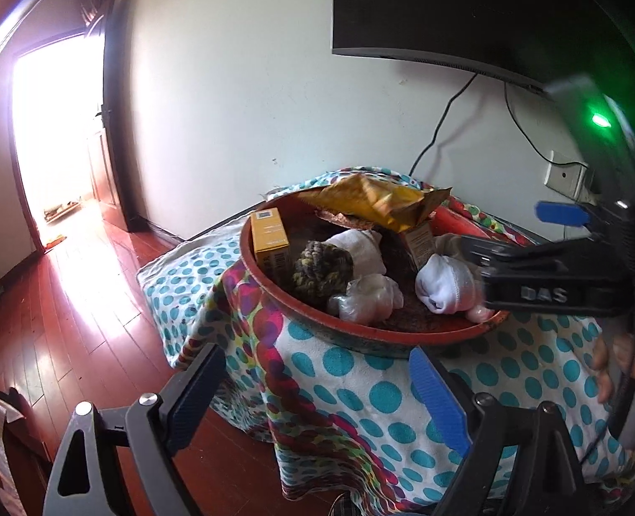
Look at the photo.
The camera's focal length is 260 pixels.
Input: Point to a green-brown yarn ball, then give the depth in millimetres.
Output: (323, 268), 203 millimetres
Input: How far does the camera sit from pixel (538, 287)? I need it in millimetres. Digits only.
Output: 87
Input: Could you tell me how far apart pixel (421, 411) and the dotted cloth @ (362, 385) really are? I need it in millimetres. Digits only.
Output: 48
Input: Check whether pixel (515, 296) lies at a greater depth than pixel (215, 276).
Output: no
Input: Which of these two is further from the camera: the round red tray @ (278, 301), pixel (449, 78)?
Output: pixel (449, 78)
